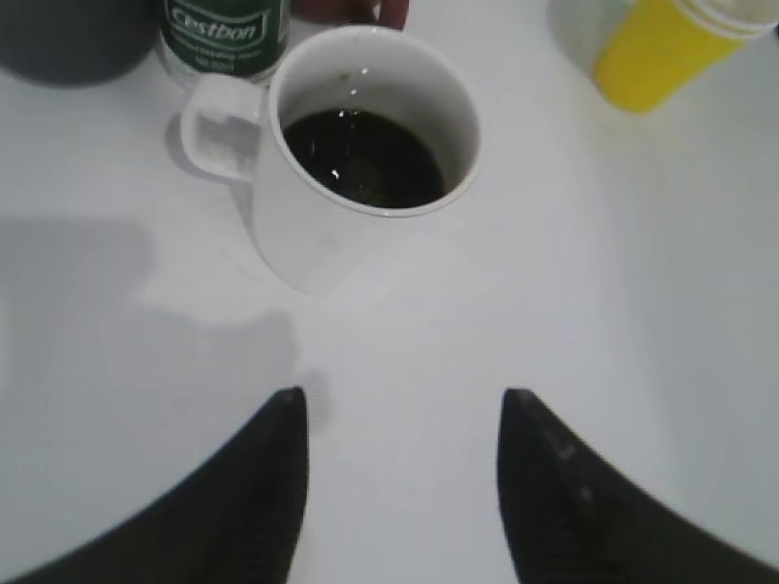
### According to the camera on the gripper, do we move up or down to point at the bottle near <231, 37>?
up

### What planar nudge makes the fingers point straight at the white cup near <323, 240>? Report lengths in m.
left by 0.029; up by 0.004

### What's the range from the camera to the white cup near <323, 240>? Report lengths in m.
0.230

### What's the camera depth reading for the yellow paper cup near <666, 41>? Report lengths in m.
0.313

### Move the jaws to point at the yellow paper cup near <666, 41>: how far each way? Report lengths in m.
right by 0.139; up by 0.074

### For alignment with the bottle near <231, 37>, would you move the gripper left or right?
left

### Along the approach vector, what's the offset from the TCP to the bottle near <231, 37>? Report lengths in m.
0.179

